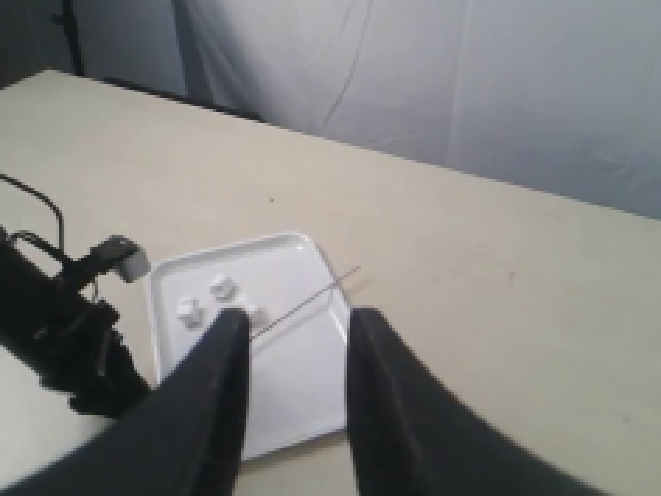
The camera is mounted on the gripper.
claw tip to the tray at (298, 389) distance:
41.4 centimeters
